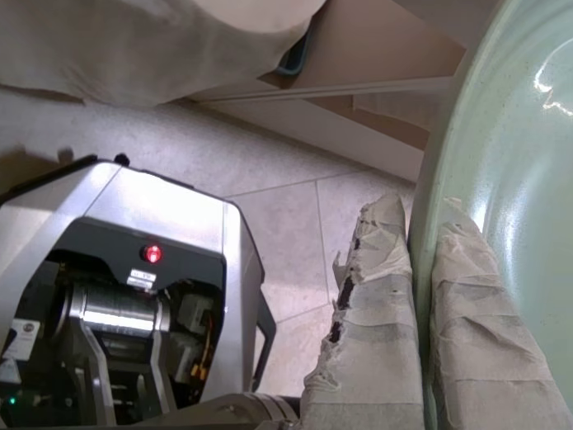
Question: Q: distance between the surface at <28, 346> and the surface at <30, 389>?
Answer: ~6.4 centimetres

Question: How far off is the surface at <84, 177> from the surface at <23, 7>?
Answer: My estimate is 26.0 centimetres.

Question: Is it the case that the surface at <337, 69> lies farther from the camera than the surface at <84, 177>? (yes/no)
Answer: No

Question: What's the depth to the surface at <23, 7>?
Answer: Somewhere near 65.0 centimetres.

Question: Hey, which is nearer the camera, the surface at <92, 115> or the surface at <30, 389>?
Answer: That's the surface at <30, 389>.

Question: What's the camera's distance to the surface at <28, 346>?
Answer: The camera is 85.6 centimetres from the surface at <28, 346>.

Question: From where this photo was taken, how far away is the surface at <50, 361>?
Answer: Its depth is about 87.3 centimetres.

